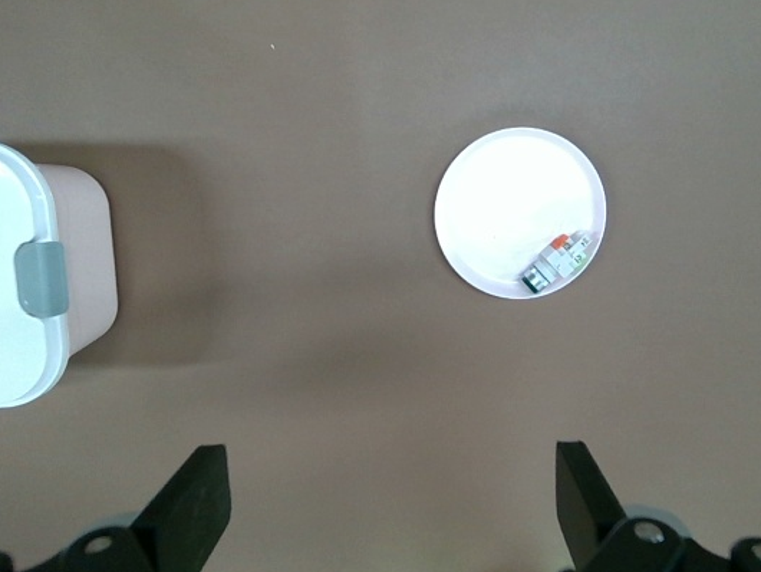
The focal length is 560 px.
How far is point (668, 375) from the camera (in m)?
0.639
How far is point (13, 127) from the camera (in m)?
0.611
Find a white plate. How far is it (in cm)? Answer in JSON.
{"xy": [520, 190], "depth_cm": 60.6}
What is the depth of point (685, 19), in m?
0.581
